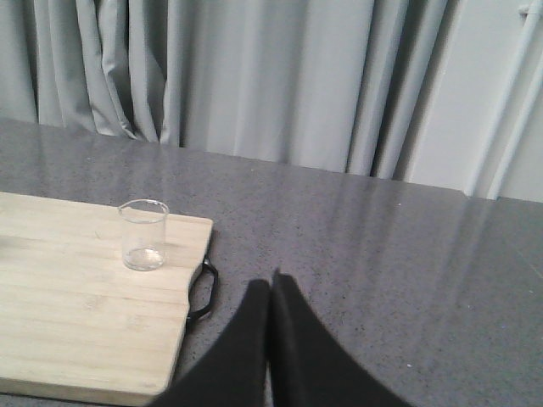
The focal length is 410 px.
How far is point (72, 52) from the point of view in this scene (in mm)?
781

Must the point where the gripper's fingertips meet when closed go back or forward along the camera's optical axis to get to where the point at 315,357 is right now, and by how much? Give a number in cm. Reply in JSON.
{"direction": "back", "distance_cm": 4.1}

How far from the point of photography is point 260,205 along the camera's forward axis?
656mm

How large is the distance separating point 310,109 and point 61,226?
0.504 m

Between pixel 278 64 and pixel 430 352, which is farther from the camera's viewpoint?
pixel 278 64

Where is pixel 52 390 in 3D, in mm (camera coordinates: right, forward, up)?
(-161, 302, -141)

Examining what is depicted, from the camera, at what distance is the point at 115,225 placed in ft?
1.663

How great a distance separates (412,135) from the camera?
83.6 cm

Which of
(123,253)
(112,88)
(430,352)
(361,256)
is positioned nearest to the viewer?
(430,352)

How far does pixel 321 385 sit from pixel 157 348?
0.308 m

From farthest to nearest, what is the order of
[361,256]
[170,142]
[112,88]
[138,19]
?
[170,142]
[112,88]
[138,19]
[361,256]

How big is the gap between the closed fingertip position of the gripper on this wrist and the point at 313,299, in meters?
0.354

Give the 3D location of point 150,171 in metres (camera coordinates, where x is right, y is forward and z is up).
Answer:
(-0.213, 0.712, 0.039)

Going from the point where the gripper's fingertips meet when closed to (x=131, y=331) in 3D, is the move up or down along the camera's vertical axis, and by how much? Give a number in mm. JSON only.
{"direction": "down", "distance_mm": 85}

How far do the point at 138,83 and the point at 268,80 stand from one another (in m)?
0.244

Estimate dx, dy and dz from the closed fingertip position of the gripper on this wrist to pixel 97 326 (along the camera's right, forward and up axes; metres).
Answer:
(-0.151, 0.236, -0.080)

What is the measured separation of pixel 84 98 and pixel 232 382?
873mm

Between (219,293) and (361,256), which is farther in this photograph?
(361,256)

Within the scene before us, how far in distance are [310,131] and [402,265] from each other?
0.373 meters

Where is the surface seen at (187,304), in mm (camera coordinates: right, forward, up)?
(-83, 396, -105)

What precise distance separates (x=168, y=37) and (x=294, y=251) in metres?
0.470

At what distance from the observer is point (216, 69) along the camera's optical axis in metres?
0.807

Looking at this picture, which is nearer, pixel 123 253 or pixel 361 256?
pixel 123 253

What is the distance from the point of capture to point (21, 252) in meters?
0.434

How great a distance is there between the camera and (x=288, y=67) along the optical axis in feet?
2.572

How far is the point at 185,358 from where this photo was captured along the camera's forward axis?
361mm

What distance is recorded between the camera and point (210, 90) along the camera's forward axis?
2.707ft
